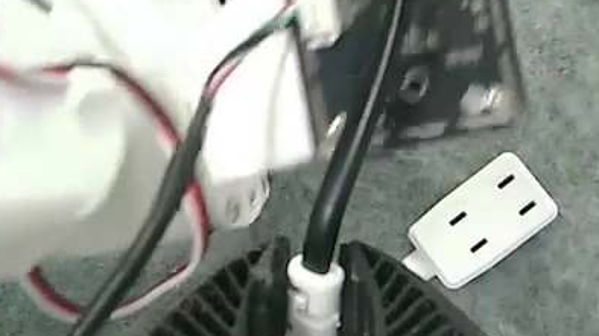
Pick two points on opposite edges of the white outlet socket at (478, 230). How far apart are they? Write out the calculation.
Physical span ≈ 2.9 cm
Edges: (450, 193), (501, 260)
Span in pixels = √((501 − 450)² + (260 − 193)²) = 84 px
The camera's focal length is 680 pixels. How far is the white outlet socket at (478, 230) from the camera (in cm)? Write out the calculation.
Distance from the camera = focal length × physical span ÷ span in pixels = 680 × 2.9 ÷ 84 = 23.5 cm
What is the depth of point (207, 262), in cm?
25.7
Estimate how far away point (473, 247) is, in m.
0.243
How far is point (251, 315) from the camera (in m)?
0.108
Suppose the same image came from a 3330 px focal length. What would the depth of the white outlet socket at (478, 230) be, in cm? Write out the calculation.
Distance from the camera = focal length × physical span ÷ span in pixels = 3330 × 2.9 ÷ 84 = 115.0 cm
